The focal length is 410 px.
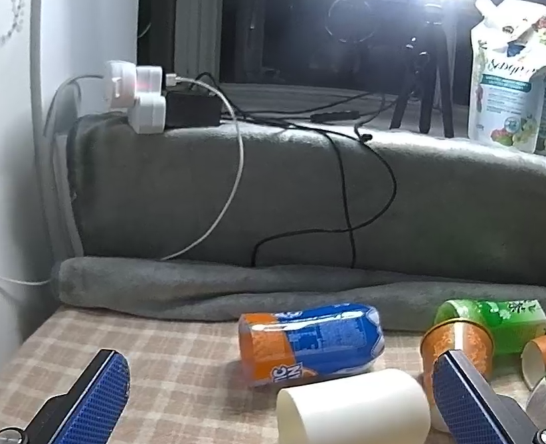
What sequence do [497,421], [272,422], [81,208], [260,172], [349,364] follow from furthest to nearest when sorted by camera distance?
1. [81,208]
2. [260,172]
3. [349,364]
4. [272,422]
5. [497,421]

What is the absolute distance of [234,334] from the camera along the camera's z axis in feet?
1.354

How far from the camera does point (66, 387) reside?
320mm

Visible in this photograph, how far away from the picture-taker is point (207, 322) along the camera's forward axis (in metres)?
0.430

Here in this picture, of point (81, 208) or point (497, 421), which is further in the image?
point (81, 208)

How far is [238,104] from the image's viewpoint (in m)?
1.154

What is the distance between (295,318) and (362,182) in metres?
0.164

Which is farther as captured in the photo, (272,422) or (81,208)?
(81,208)

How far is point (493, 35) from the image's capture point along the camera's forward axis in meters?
0.478

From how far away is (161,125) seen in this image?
0.415 meters

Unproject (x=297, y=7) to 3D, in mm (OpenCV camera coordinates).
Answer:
(67, -621, 1069)

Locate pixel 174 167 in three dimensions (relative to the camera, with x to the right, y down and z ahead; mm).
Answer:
(-108, -60, 437)

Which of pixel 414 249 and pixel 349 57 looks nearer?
pixel 414 249

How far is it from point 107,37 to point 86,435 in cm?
64.6

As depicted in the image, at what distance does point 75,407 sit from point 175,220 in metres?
0.386

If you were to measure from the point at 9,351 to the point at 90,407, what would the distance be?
0.432 meters

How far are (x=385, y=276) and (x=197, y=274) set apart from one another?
20.7 cm

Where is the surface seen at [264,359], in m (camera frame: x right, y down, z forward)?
(-0.007, 0.109, 0.314)

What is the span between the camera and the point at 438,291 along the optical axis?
16.50 inches

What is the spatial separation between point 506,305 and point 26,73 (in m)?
0.602

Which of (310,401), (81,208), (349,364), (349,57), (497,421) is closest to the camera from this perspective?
(497,421)

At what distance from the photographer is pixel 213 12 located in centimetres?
105.6

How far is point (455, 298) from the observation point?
0.413m
